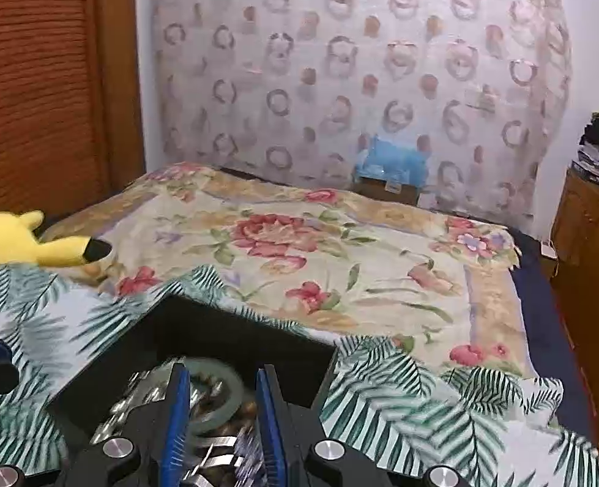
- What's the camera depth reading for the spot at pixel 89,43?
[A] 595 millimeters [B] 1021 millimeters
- B
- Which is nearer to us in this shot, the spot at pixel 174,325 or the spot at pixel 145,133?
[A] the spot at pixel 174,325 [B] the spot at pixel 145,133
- A
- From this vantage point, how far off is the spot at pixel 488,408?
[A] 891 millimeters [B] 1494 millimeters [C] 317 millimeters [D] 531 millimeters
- D
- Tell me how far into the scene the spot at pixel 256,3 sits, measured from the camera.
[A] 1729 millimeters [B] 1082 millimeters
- A
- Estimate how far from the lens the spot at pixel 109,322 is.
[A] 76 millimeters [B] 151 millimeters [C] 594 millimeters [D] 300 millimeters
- D
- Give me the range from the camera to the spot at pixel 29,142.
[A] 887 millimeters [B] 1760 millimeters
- A
